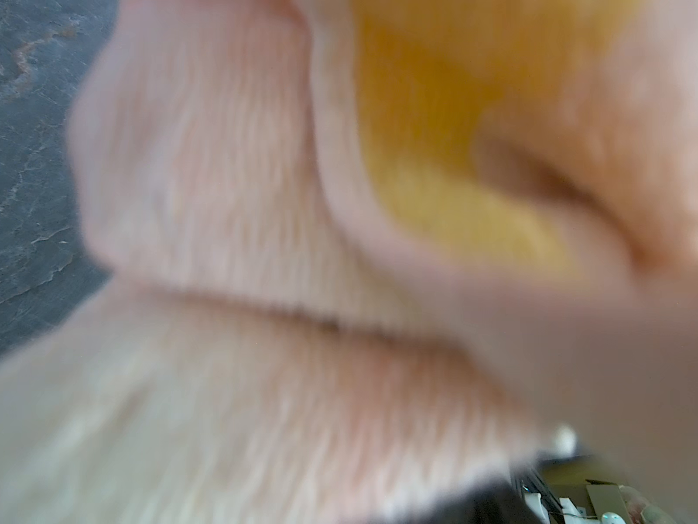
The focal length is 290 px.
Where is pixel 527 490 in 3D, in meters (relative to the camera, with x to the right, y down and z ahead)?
(0.405, 0.484, 0.656)

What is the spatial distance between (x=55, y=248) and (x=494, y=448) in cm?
27.9

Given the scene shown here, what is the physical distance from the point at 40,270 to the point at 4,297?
0.074 ft

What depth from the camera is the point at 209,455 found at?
0.215 ft

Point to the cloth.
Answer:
[251, 182]

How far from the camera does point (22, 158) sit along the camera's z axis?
0.21 metres

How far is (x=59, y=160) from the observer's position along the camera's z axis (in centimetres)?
22.7

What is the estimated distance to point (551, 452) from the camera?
2.50 inches

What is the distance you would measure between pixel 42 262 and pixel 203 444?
22.0 centimetres

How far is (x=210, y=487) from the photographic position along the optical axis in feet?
0.21

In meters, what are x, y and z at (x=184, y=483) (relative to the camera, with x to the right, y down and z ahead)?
(-0.036, 0.046, 0.064)

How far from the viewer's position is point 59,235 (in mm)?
209

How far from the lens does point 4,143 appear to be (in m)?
0.21

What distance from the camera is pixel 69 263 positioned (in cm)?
20.7
